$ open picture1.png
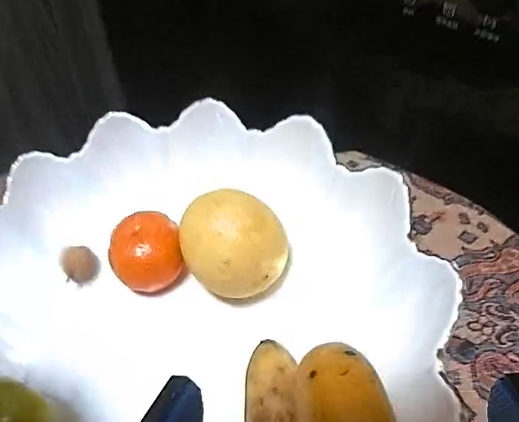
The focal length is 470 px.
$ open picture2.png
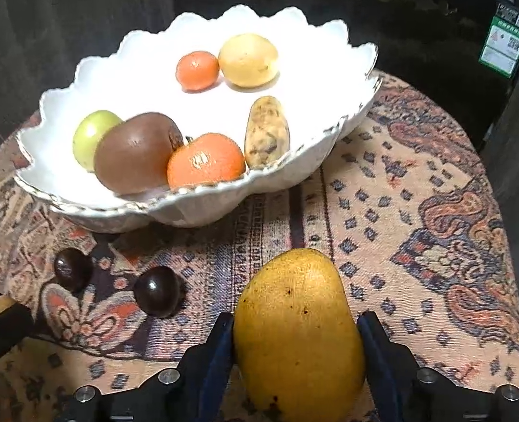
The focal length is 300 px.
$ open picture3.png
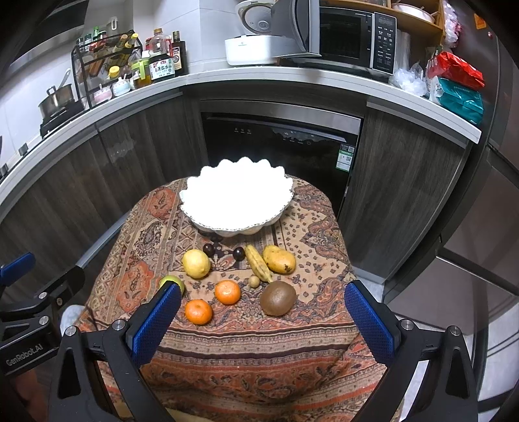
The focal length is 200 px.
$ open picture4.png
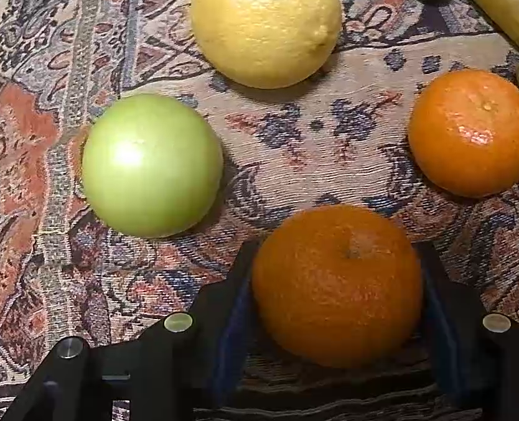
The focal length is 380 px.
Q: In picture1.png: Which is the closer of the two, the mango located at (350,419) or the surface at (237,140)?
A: mango located at (350,419)
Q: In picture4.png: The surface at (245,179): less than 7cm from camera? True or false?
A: False
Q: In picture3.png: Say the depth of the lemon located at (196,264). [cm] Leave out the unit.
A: 36.2
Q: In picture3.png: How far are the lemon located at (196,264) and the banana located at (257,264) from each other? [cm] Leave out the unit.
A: 11.8
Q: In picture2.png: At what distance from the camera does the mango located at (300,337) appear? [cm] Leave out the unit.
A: 9.4
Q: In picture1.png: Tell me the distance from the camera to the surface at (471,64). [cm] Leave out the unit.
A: 28.6
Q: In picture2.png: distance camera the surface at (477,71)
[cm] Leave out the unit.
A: 26.2
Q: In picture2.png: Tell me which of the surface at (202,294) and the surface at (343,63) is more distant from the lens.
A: surface at (343,63)
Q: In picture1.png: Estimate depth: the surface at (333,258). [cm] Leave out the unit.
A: 24.5
